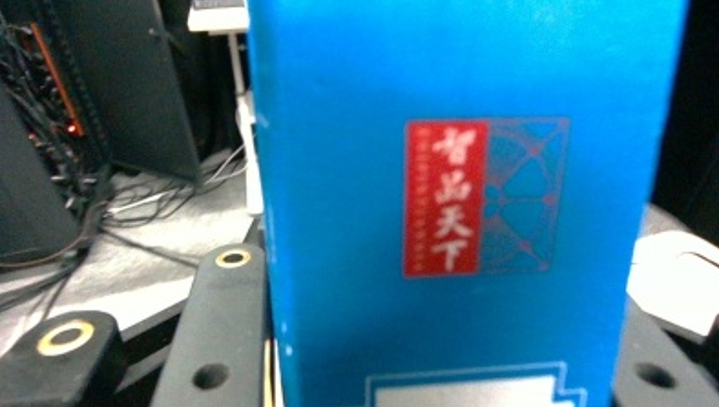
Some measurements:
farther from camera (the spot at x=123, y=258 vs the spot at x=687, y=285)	The spot at x=123, y=258
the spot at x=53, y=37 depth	139 centimeters
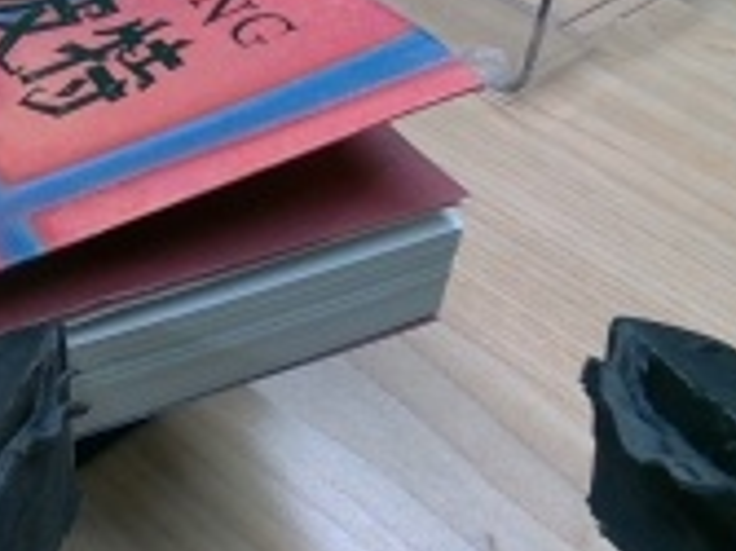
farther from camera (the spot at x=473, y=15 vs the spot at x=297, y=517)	The spot at x=473, y=15
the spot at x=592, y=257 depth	24 centimeters
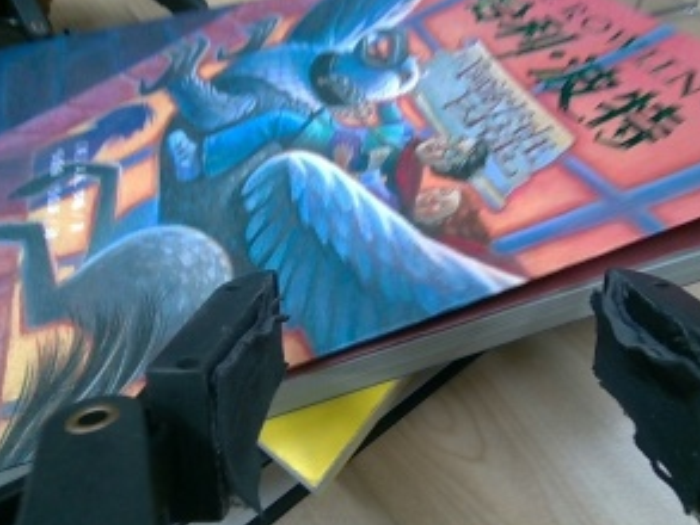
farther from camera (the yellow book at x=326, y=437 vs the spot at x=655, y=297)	The yellow book at x=326, y=437
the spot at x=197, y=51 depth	20 centimeters
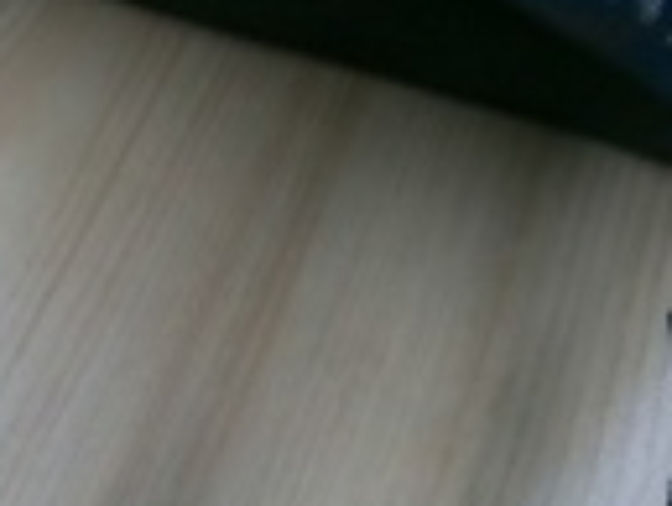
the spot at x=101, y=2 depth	17 centimeters
